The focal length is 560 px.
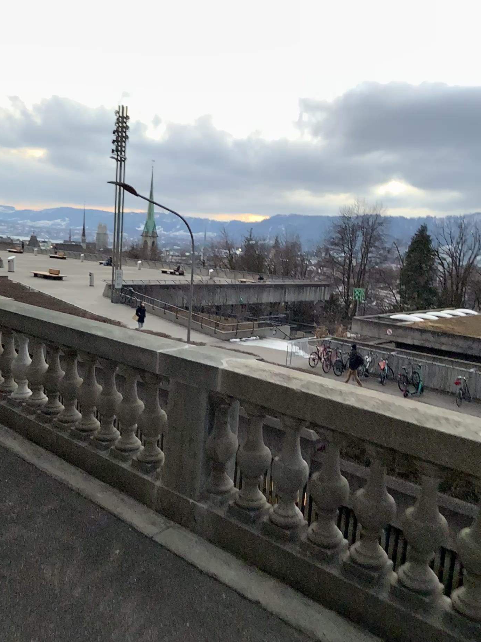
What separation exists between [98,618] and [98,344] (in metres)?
1.96

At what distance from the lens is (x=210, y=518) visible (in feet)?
10.9

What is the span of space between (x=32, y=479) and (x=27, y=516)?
1.79 feet

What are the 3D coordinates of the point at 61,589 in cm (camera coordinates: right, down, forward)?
(-89, 133, 278)

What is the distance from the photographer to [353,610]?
2.71 meters

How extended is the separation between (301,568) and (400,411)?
1.01 meters

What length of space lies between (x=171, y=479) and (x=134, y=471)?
39 cm

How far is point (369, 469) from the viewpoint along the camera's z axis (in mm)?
2698

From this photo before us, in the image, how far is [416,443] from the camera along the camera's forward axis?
244 cm

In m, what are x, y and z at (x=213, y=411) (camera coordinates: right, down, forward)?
(-0.17, 0.55, 3.36)

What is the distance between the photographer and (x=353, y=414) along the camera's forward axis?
265 centimetres

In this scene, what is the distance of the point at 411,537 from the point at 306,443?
662mm

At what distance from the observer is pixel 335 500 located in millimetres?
2825

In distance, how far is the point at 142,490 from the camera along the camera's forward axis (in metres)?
3.73

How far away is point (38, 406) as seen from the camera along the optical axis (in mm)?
4761

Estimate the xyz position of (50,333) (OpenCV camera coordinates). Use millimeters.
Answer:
(-1522, 102, 4467)

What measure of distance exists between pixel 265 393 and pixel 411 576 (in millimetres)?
1105

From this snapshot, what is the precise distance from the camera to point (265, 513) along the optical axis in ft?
10.2
